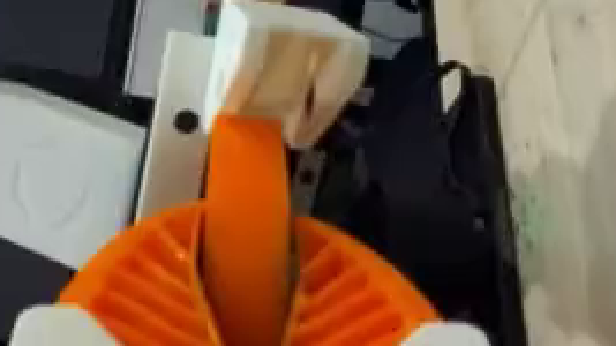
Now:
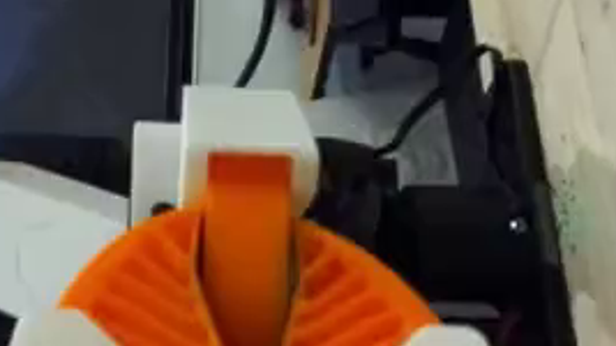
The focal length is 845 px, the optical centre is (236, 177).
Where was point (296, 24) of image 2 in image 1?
hidden
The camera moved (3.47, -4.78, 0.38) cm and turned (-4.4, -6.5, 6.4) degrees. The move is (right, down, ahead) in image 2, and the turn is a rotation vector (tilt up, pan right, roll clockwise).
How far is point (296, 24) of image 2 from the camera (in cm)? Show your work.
Match in image 1: hidden, so can't triangulate
Estimated depth ~ 174.1 cm
